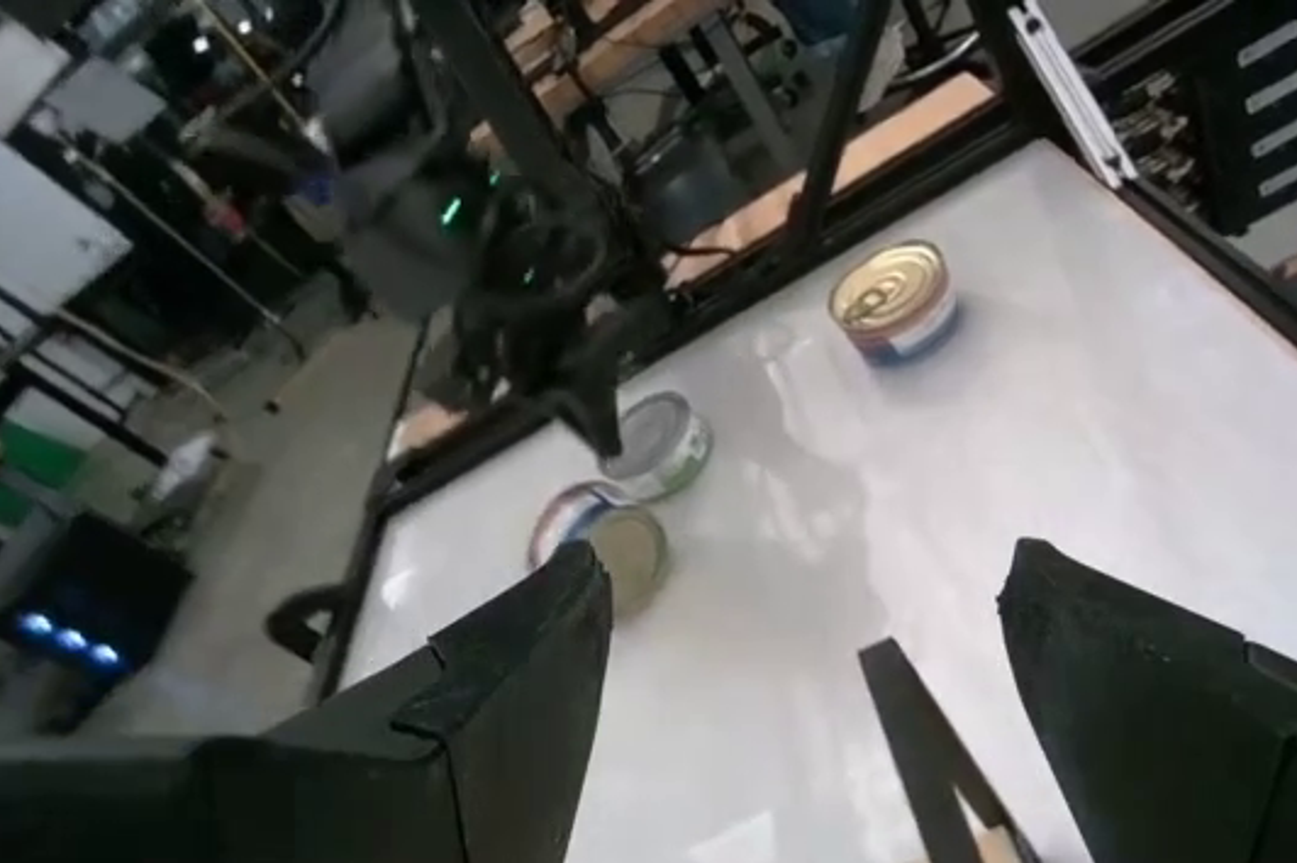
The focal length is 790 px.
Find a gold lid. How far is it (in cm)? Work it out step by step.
Pixel: (895, 281)
Opposite edges: (838, 320), (938, 254)
Size in the image = √((938 − 838)² + (320 − 254)²) = 120 px
Actual size ≈ 8.1 cm
Depth = focal length × actual size / size in the image = 790 × 8.1 / 120 = 53.3 cm
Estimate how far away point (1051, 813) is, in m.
0.327
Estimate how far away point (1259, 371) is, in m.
0.407
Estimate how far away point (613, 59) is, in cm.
178.4
